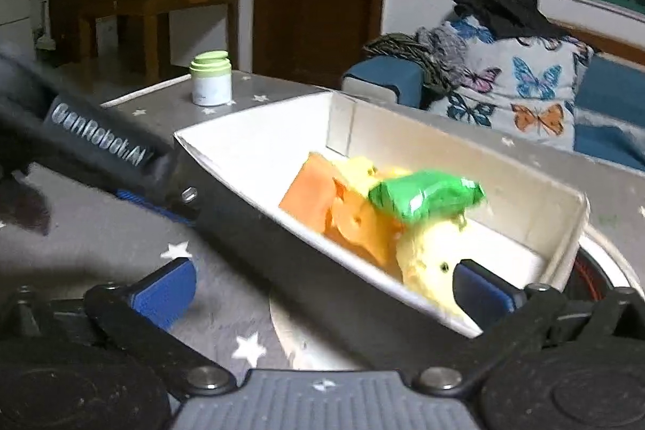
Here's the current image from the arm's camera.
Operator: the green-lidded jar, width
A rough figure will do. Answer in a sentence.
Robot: Width-wise, the green-lidded jar comes in at 2 in.
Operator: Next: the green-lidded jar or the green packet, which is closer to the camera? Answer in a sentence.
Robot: The green-lidded jar and the green packet differ in depth, and the closer of them is the green packet.
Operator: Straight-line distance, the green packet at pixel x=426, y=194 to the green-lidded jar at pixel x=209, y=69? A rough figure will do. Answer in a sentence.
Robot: Between the green packet at pixel x=426, y=194 and the green-lidded jar at pixel x=209, y=69, the distance is 16 in.
